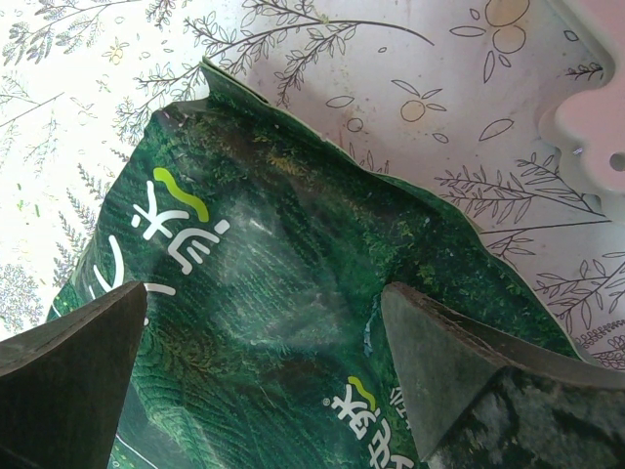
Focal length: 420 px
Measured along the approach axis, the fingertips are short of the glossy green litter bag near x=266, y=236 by 1 cm.
